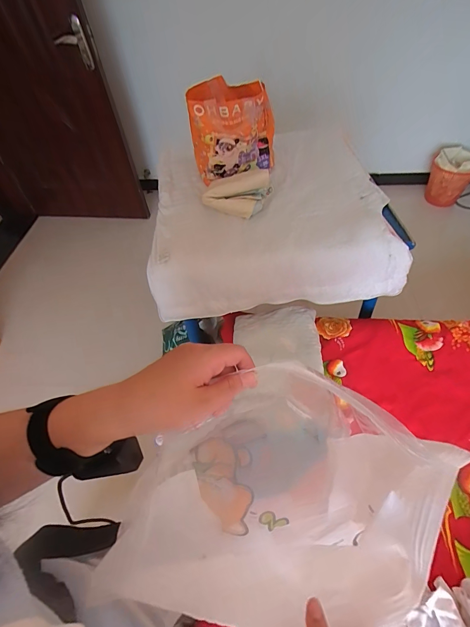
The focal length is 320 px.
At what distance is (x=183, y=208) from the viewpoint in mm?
979

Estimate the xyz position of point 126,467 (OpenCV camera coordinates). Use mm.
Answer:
(-108, 153, 322)

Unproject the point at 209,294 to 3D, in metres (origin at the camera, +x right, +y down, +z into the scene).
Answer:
(-0.071, -0.054, 0.910)

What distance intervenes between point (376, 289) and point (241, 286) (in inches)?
15.13

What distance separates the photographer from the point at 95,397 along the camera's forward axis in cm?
29.2

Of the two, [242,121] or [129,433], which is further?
[242,121]

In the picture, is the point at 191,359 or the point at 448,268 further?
the point at 448,268

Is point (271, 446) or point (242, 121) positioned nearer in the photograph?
point (271, 446)

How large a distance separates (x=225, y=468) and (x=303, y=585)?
472 mm

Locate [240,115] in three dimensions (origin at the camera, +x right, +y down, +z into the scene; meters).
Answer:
(0.016, -0.562, 0.920)

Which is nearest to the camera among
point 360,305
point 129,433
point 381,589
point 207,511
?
point 129,433

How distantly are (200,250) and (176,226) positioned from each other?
12.1 centimetres

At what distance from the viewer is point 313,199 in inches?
40.00

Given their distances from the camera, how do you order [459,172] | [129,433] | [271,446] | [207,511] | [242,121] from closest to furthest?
[129,433] < [207,511] < [271,446] < [242,121] < [459,172]

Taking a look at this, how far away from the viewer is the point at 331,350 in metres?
1.014

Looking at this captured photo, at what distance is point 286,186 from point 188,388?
0.966 meters

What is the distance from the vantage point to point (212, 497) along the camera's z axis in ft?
2.209

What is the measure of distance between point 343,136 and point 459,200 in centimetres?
129.9

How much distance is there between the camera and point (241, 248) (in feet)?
2.913

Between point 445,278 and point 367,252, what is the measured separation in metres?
1.342

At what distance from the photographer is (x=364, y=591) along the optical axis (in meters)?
0.338

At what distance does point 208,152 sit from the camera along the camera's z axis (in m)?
0.982

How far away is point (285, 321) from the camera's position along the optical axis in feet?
3.374
